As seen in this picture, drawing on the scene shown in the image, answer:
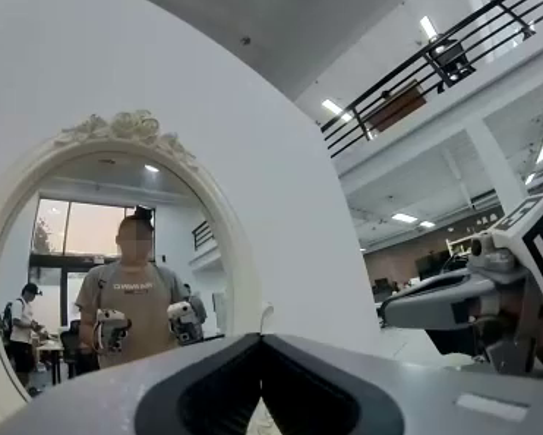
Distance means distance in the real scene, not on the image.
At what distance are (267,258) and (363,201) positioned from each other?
373.4cm

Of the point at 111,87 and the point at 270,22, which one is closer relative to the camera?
the point at 111,87

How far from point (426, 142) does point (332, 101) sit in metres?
3.474

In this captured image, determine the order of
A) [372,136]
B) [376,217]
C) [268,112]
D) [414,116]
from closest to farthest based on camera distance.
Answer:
[268,112]
[414,116]
[372,136]
[376,217]

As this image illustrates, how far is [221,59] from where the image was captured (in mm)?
892

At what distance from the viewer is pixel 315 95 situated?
4.947m

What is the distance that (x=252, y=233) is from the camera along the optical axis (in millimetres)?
586

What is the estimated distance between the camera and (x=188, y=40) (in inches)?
31.12

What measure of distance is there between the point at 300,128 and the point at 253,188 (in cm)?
62.3

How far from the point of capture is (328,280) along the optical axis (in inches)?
28.83

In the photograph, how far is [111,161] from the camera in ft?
1.383

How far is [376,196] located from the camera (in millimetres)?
3793

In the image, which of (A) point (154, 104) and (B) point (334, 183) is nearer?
(A) point (154, 104)

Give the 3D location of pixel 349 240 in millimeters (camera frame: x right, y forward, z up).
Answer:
(346, 951, -103)

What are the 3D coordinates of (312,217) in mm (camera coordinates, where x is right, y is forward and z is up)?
(153, 818, 1)

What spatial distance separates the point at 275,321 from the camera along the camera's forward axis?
519mm

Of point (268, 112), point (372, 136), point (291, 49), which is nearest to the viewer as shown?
point (268, 112)

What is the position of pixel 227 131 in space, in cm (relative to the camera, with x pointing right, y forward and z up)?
(-14.2, 69.2, 28.5)

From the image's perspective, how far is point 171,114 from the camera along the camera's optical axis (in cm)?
56.7

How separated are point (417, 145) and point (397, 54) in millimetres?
3302

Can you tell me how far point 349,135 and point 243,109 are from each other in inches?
121.36

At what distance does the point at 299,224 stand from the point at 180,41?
0.902 meters

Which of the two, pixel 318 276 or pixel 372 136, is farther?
pixel 372 136
